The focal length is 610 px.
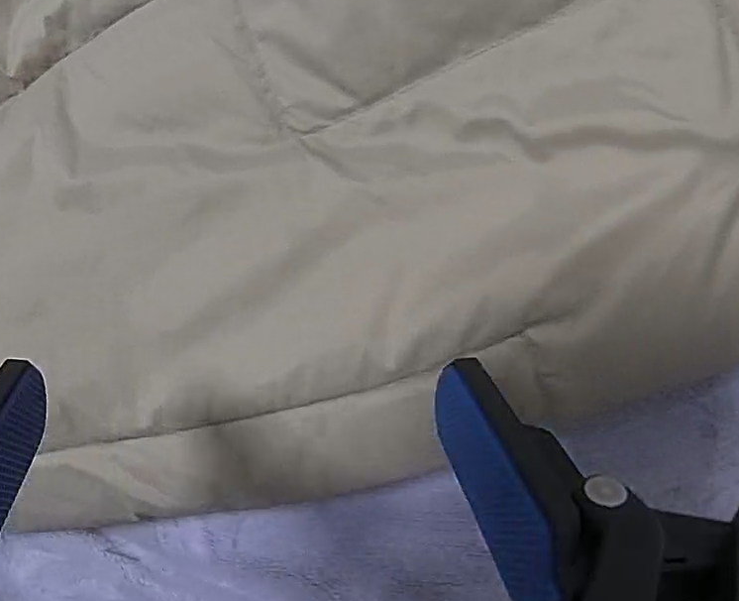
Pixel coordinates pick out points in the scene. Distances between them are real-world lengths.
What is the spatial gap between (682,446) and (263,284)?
0.13 metres

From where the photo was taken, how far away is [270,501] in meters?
0.18

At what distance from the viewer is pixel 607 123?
14.9cm

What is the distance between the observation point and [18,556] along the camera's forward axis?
0.792 ft

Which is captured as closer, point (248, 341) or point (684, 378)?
point (684, 378)

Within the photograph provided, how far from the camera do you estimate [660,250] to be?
149 millimetres

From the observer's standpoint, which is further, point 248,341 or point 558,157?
point 248,341

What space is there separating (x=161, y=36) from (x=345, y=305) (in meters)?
0.11

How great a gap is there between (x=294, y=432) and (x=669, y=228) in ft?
0.38

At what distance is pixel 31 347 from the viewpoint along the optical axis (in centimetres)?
20.0

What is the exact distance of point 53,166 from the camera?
196 millimetres

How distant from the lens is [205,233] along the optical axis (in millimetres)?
181

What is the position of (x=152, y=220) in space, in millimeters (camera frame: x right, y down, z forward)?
(-70, -25, 187)

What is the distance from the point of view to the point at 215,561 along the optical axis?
0.21m

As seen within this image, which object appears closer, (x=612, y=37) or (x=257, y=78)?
(x=612, y=37)

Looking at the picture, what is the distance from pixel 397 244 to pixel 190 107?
0.262ft

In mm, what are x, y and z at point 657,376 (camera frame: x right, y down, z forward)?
(78, 22, 150)

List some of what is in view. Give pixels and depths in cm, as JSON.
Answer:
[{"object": "jacket", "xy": [354, 50], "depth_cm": 16.4}]
